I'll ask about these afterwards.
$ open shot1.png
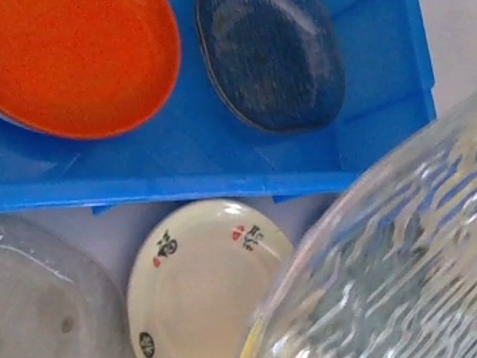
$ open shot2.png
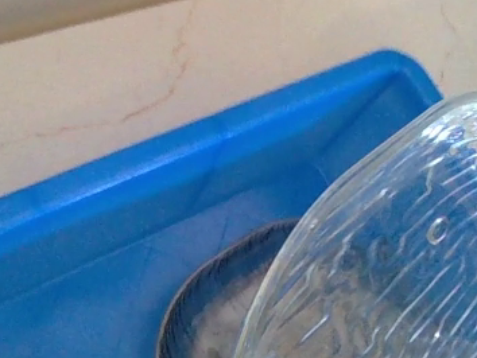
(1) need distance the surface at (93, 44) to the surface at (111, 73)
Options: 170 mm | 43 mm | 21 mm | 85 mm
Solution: 21 mm
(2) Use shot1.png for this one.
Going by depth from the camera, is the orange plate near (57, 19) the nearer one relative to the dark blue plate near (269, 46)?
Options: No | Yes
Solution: Yes
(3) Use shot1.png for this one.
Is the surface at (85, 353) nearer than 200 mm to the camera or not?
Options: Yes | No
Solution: No
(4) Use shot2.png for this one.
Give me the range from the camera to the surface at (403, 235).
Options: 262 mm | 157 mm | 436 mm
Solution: 157 mm
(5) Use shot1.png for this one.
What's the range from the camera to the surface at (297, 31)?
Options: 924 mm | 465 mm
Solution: 465 mm
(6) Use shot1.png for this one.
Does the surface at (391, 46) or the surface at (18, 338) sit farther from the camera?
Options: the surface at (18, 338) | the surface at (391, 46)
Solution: the surface at (391, 46)
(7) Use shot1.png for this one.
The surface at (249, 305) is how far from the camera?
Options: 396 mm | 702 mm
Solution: 396 mm
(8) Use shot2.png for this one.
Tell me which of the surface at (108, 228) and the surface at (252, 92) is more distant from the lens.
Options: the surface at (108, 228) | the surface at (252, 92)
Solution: the surface at (252, 92)
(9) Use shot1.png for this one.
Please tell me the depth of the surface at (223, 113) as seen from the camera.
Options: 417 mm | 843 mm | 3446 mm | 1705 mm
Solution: 417 mm
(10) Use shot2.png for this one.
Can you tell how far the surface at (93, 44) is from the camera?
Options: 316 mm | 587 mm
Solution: 316 mm
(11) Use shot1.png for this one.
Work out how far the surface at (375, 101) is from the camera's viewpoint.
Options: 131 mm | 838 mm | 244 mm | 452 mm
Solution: 452 mm
